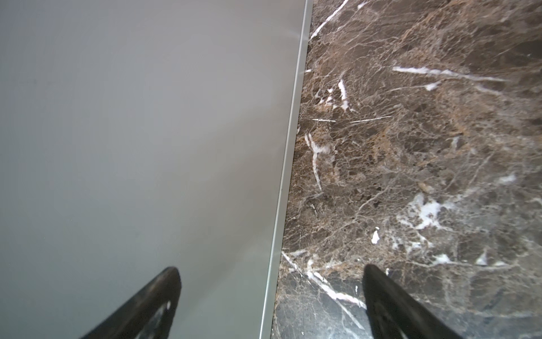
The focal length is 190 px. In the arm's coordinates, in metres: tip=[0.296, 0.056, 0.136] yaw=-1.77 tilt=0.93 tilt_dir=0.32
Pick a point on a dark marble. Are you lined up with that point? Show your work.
Dark marble: pixel (428, 174)
Where the gripper would land if lowered straight down: (336, 253)
Offset right in the image ≈ 0.088 m
Offset up in the image ≈ 0.065 m
Image right, in the arm's axes = (cos(yaw), sin(yaw)) = (cos(-1.77), sin(-1.77)) = (-0.198, -0.980)
Image up, in the arm's axes = (-sin(yaw), cos(yaw)) = (0.980, -0.198)
Move = offset right × image right + offset up × image up = 0.088 × (-0.198, -0.980) + 0.065 × (0.980, -0.198) = (0.046, -0.099) m
Goal = tip + move = (0.296, 0.056) + (0.046, -0.099) = (0.342, -0.043) m
Distance to move = √(0.046² + (-0.099)²) = 0.109 m
Lined up (within 0.02 m)? 0.109 ≥ 0.02, so no
